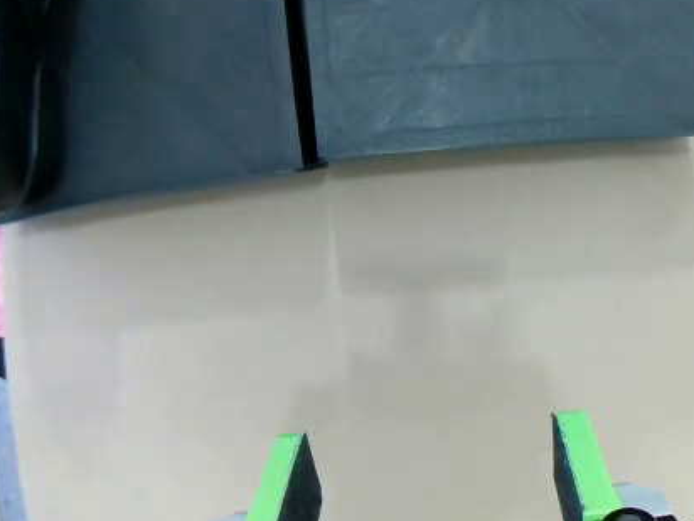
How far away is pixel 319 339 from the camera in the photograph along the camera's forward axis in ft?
1.157

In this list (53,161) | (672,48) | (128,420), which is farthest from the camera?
(128,420)

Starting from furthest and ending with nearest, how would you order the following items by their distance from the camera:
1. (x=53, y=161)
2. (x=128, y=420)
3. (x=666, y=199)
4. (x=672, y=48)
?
(x=128, y=420)
(x=666, y=199)
(x=53, y=161)
(x=672, y=48)

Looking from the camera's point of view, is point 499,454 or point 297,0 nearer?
point 297,0

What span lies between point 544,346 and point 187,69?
24.7 cm

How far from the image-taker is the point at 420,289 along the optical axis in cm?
34.7

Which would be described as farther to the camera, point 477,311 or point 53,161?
point 477,311

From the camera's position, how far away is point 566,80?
279 millimetres

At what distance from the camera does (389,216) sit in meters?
0.353

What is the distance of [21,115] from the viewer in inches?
10.53

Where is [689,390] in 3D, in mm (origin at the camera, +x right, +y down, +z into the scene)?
(201, 77, 316)

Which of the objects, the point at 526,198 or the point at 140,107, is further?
the point at 526,198

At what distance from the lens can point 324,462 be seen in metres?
0.345

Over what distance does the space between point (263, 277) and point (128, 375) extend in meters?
0.109

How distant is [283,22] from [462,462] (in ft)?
0.844

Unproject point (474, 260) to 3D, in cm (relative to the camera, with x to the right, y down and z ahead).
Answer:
(7.2, 0.0, 34.4)

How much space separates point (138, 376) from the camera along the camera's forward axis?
0.367 m

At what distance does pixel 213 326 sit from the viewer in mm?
363

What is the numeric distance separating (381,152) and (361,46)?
5.4 centimetres

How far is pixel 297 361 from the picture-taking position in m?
0.353

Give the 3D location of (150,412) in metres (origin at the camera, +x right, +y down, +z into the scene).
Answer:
(-0.125, 0.093, 0.364)

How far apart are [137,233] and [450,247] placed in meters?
0.196

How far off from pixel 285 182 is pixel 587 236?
0.181m
